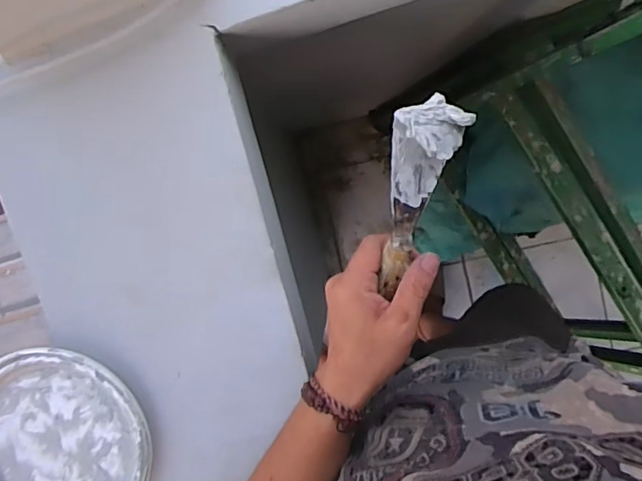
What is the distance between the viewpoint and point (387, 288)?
380 mm

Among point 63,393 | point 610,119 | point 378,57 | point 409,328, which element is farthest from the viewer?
point 610,119

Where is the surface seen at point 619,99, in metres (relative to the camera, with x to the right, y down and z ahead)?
(0.460, -0.217, 0.831)

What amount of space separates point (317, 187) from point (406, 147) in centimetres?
97.5

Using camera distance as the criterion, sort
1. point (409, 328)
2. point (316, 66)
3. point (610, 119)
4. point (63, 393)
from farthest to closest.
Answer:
point (610, 119)
point (316, 66)
point (63, 393)
point (409, 328)

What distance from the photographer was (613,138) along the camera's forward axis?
0.87 m

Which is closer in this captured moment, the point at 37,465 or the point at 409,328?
the point at 409,328

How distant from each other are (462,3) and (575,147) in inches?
10.27

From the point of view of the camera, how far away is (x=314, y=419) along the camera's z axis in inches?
14.96

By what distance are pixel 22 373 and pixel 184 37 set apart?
322mm

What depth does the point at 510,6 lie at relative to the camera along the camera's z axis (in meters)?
0.75

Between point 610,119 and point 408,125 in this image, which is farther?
point 610,119

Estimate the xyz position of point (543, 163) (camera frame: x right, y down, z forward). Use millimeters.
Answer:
(327, -113, 779)

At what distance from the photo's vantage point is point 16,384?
0.44 meters

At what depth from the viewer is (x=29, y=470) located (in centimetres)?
46.0

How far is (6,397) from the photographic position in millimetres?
445

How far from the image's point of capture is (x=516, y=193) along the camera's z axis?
2.970 feet

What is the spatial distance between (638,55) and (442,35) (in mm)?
295

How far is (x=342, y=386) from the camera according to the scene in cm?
37.7

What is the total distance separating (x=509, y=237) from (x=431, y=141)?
0.82 metres

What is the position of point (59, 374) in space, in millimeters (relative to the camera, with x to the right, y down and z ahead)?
(-233, 119, 440)

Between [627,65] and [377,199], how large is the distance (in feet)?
1.96

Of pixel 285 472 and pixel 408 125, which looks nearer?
pixel 408 125
